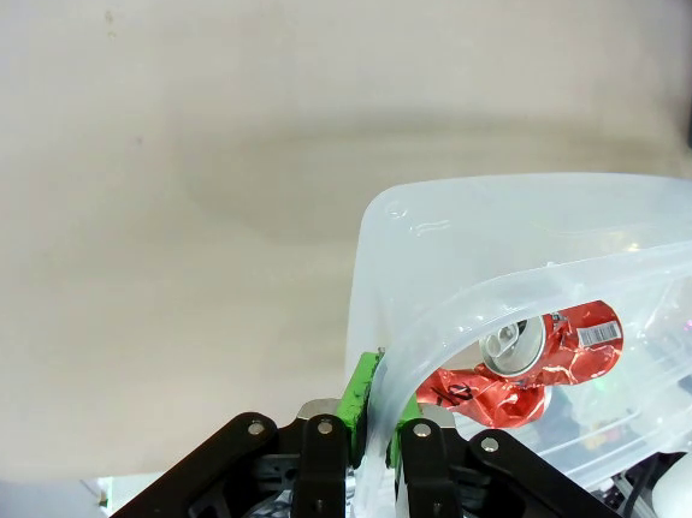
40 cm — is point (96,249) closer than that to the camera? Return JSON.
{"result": true}
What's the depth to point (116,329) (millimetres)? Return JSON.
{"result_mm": 327}
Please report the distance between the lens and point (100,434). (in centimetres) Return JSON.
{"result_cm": 37}
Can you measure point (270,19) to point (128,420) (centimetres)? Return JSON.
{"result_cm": 37}
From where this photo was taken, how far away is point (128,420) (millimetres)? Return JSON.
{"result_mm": 369}
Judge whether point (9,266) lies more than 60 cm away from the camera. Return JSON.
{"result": false}
